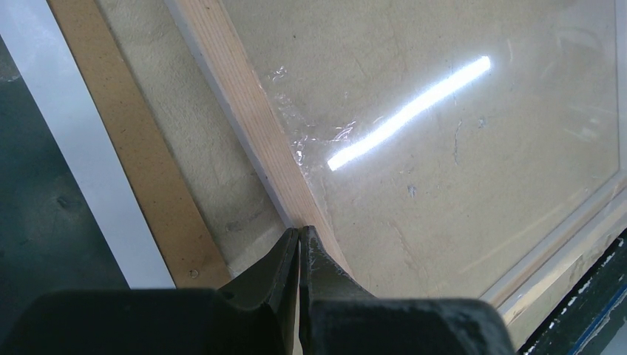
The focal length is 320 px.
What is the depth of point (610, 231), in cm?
33.1
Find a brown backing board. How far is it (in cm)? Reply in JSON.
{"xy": [194, 262], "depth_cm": 14.6}
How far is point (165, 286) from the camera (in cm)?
14.2
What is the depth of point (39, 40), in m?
0.107
